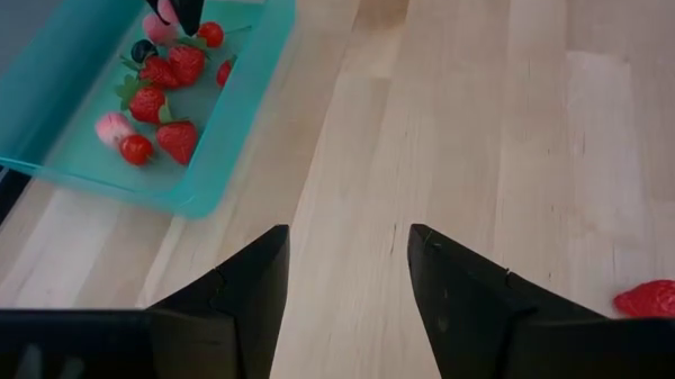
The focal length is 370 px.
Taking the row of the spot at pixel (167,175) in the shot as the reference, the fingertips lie below it.
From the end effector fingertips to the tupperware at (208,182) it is 175 mm.
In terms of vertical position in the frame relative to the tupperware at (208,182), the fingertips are further down.
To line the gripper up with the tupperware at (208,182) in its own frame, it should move 89 mm to the left and 34 mm down.
